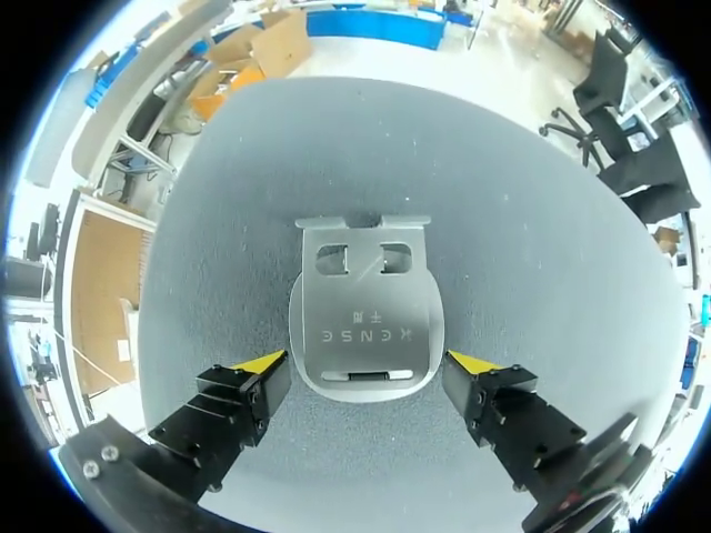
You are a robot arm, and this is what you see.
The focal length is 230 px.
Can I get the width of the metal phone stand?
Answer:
8.5 centimeters
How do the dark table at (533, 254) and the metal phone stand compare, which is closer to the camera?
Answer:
the metal phone stand
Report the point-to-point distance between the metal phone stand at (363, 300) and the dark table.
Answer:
12.0 centimeters
